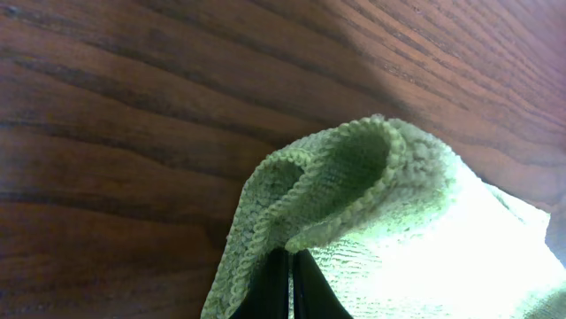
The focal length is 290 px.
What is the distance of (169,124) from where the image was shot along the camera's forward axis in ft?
0.24

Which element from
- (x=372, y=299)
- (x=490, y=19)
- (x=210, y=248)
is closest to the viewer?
(x=210, y=248)

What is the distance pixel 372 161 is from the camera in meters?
0.10

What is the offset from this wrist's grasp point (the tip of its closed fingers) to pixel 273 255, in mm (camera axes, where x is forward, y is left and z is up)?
(-10, 2, 6)

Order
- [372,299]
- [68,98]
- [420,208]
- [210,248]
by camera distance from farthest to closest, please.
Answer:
[372,299] → [420,208] → [210,248] → [68,98]

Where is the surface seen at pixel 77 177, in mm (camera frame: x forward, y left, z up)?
(63, 46, -4)

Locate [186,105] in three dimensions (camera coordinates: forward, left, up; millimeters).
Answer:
(73, 25, 14)

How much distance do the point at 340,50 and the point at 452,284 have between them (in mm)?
150

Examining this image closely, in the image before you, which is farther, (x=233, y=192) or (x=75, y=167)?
(x=233, y=192)

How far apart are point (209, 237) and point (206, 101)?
0.04m

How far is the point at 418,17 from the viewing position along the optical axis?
0.12 m

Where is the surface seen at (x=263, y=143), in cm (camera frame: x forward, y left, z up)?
(8.8, 0.7, 0.5)

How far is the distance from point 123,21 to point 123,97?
0.055 ft

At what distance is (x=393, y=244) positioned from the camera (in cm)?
12.1

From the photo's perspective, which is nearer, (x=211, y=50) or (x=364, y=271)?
(x=211, y=50)

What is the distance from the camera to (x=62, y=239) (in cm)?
6.3

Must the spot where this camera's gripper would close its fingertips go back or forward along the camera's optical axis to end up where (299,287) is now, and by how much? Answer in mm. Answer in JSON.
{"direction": "back", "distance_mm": 27}

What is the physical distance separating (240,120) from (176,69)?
2.1cm

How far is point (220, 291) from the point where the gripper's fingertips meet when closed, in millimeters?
22

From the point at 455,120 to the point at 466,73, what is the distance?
0.03m

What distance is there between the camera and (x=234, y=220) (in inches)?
3.38

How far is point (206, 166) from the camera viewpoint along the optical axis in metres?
0.08

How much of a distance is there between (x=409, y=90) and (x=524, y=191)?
174mm

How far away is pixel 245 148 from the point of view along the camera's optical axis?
8.4 centimetres

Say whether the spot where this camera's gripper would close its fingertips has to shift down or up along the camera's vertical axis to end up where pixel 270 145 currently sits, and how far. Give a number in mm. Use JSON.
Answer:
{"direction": "up", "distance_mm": 38}

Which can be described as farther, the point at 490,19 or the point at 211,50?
the point at 490,19

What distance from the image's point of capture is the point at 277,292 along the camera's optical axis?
66mm
